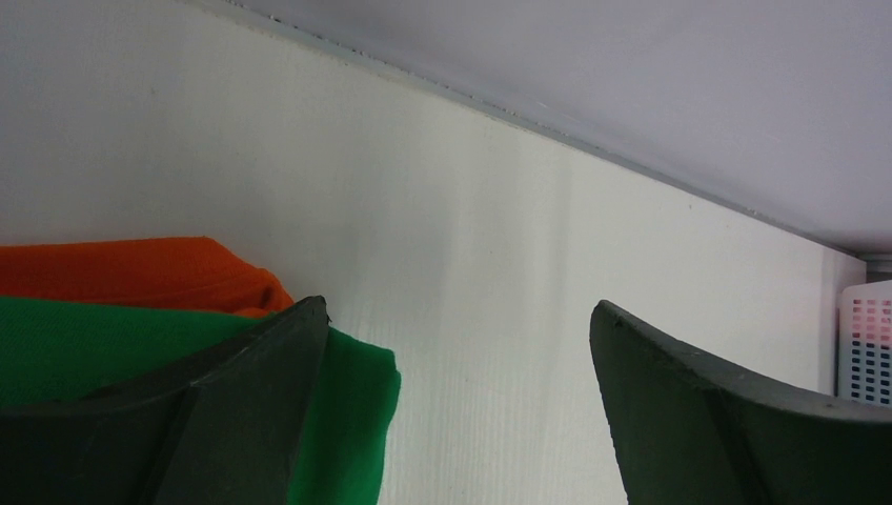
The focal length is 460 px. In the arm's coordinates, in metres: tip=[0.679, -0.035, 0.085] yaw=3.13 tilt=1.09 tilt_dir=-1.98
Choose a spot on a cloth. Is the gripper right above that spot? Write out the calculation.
Cloth: pixel (181, 273)
Where the gripper would land: (380, 307)
Offset right in the image ≈ -0.074 m
Offset up in the image ≈ 0.012 m
Image right, in the arm's axes = (cos(yaw), sin(yaw)) = (cos(3.13), sin(3.13)) = (-1.000, 0.012)
Image up, in the arm's axes = (-sin(yaw), cos(yaw)) = (-0.012, -1.000)
Move = offset right · image right + offset up · image up = -0.074 · (-1.000, 0.012) + 0.012 · (-0.012, -1.000) = (0.074, -0.013) m
New position = tip + move = (0.679, -0.035) + (0.074, -0.013) = (0.753, -0.048) m
Distance to move = √(0.074² + (-0.013)²) = 0.075 m
Lined up (within 0.02 m)? 0.075 ≥ 0.02, so no
